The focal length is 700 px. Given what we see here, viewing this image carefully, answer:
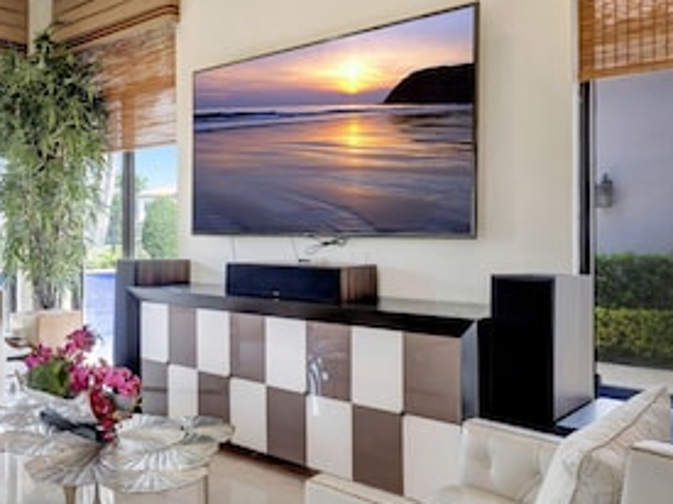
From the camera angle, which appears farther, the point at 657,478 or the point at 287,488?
the point at 287,488

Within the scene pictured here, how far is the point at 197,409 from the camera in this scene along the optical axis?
145 inches

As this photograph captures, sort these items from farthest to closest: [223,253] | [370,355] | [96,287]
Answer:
[96,287] > [223,253] > [370,355]

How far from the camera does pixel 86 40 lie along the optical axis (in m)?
4.79

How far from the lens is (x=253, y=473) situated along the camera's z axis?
3.30 m

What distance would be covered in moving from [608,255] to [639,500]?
1972 millimetres

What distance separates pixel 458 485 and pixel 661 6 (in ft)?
6.01

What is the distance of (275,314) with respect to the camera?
3.32m

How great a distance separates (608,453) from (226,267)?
8.58 feet

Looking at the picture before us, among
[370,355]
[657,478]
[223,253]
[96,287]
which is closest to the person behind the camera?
[657,478]

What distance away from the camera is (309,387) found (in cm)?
321

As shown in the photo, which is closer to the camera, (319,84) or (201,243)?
(319,84)

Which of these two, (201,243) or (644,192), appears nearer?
(644,192)

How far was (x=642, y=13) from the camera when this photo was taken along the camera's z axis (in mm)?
2761

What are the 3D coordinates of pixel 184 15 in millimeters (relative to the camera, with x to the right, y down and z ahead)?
(-970, -1491, 4273)

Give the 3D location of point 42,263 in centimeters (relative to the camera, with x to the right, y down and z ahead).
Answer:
(-213, 8, 476)

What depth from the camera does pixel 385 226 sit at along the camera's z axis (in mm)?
3352

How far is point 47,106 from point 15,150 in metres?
0.38

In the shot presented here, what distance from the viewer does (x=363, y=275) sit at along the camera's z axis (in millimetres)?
3347

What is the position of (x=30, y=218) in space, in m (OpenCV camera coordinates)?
(-2.18, -0.23, 4.66)

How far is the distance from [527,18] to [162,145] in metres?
2.48

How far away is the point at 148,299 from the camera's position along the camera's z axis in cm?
392

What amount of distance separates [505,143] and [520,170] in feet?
0.43
